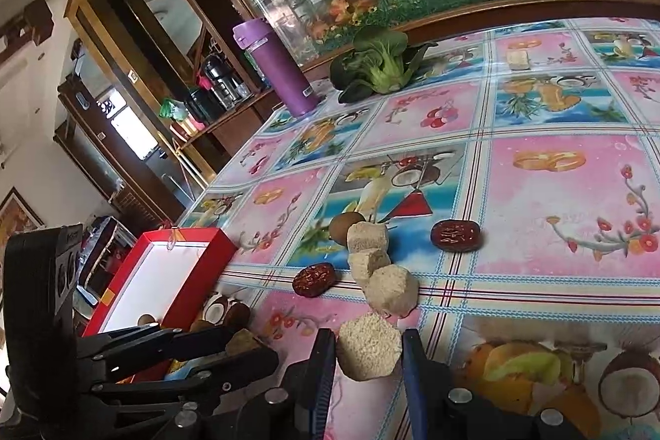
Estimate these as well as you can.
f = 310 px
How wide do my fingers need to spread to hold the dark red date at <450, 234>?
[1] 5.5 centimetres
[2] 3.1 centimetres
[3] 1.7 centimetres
3

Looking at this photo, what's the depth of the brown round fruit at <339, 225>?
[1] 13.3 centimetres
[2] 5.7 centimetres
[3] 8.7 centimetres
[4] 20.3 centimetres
4

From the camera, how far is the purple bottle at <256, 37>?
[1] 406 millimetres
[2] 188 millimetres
1

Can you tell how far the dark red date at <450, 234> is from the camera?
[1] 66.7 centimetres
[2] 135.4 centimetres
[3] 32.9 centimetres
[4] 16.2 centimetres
4

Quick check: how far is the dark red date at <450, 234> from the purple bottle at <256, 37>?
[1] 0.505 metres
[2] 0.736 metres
1

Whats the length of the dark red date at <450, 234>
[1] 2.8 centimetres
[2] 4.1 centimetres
1

